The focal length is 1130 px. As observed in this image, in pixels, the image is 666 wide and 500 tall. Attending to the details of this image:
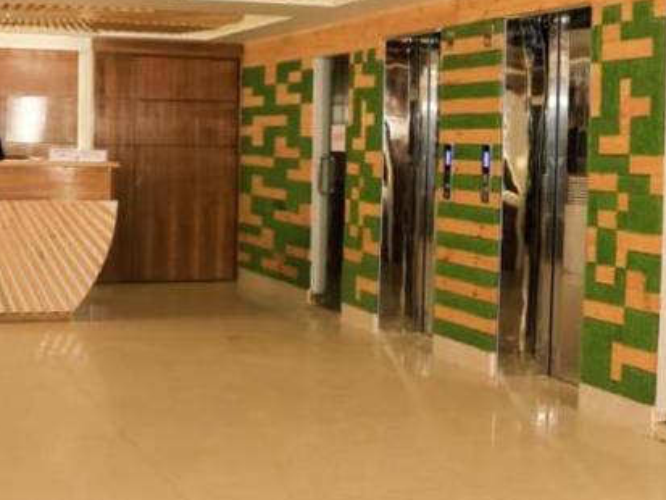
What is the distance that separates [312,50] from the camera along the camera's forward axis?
1093 cm

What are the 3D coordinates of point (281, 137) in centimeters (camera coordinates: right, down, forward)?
(-54, -117, 1169)

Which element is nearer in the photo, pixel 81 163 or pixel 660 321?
pixel 660 321

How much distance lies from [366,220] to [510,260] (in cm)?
203

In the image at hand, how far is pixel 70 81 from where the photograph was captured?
39.8ft

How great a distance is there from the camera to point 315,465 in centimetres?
575

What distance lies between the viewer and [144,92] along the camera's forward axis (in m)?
12.3

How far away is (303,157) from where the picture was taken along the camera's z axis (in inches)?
440

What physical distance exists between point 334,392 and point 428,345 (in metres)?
1.99

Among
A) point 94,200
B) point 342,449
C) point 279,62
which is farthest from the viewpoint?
point 279,62

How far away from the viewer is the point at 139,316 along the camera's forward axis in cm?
1012

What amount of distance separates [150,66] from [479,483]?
7890 mm

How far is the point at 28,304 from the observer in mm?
9524

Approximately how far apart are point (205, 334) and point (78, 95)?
406cm

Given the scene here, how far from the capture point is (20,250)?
936 cm

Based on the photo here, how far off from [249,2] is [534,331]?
3.54 m

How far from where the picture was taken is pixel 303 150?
36.6ft

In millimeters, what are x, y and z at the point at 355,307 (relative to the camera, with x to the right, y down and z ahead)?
(183, 498, 10144)

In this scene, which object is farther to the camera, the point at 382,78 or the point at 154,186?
the point at 154,186

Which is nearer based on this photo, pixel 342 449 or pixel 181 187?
pixel 342 449

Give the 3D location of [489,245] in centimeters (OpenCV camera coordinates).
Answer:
(109, -4, 825)

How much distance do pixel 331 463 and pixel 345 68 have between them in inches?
222

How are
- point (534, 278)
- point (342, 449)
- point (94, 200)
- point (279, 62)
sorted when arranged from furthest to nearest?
point (279, 62), point (94, 200), point (534, 278), point (342, 449)
